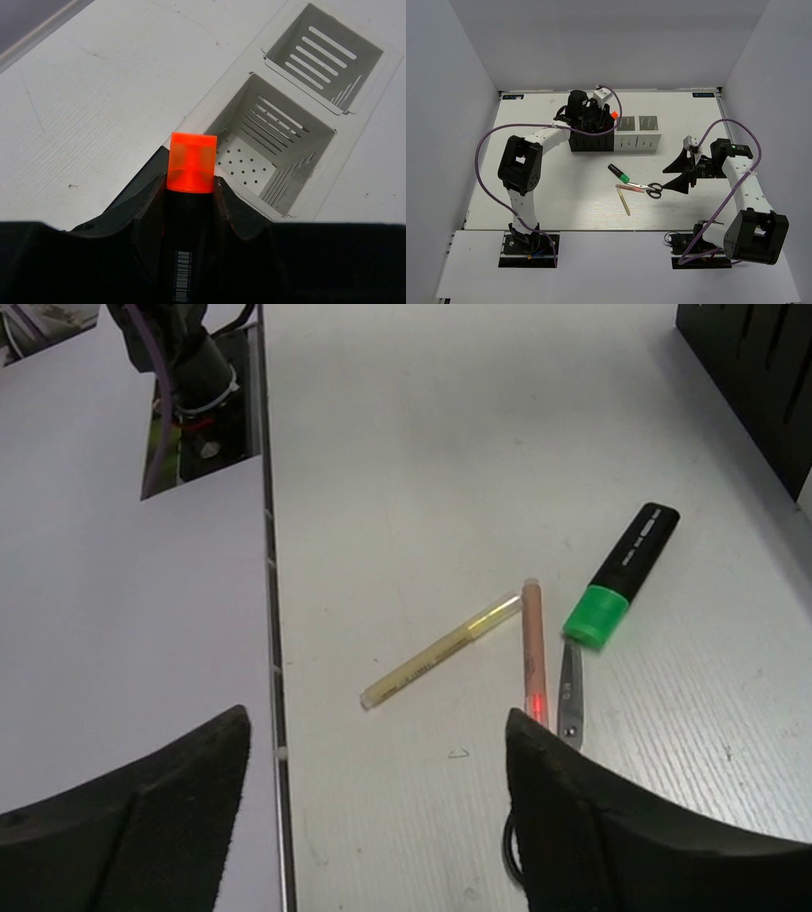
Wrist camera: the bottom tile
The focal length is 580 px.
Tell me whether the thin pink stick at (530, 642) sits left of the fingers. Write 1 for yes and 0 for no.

0

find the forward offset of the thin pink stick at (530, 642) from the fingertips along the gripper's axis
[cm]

14.8 cm

